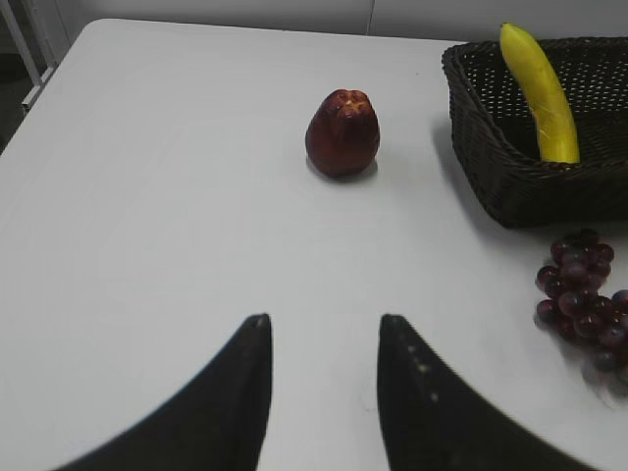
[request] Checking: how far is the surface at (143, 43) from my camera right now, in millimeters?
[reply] 610 mm, roughly.
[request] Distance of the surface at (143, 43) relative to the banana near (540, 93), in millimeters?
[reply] My estimate is 466 mm.
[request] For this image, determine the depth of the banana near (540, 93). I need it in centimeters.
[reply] Roughly 42.2 cm.
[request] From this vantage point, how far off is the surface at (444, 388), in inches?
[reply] That's 3.3 in.
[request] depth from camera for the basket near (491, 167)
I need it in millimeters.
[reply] Maybe 399 mm.
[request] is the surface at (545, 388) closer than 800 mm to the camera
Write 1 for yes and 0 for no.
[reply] 1
